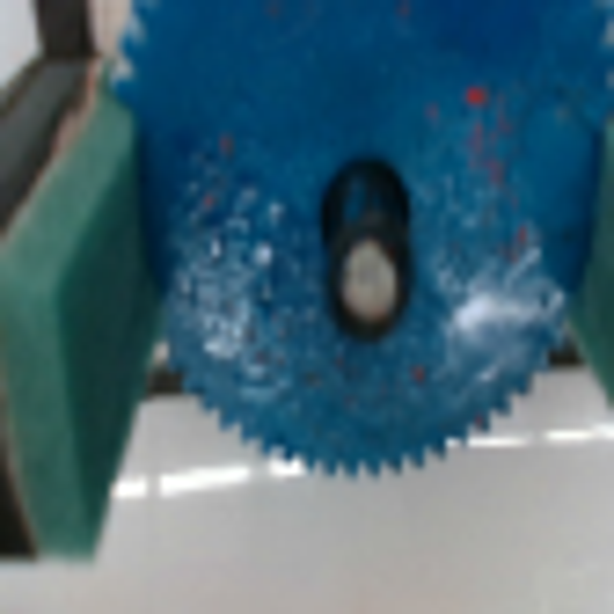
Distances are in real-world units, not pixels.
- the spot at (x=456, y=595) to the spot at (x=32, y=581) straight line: 15.3 inches
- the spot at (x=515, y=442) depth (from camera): 17.7 inches
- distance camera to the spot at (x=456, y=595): 18.1 inches
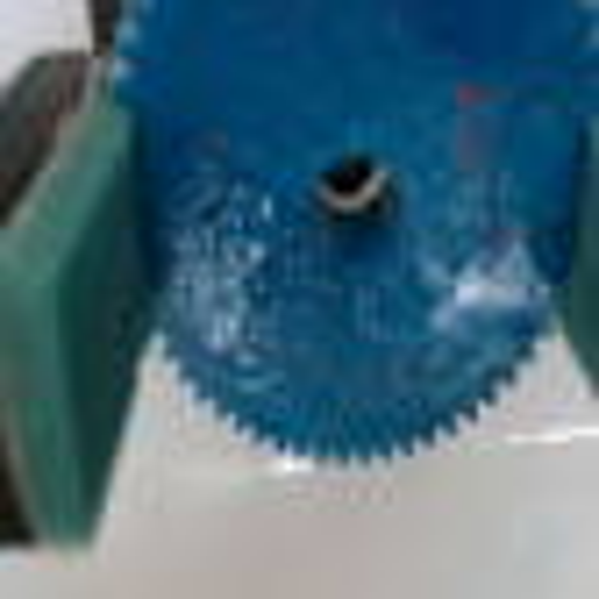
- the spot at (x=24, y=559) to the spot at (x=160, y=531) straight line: 5.4 inches
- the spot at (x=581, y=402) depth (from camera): 15.7 inches
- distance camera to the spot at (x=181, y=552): 17.0 inches
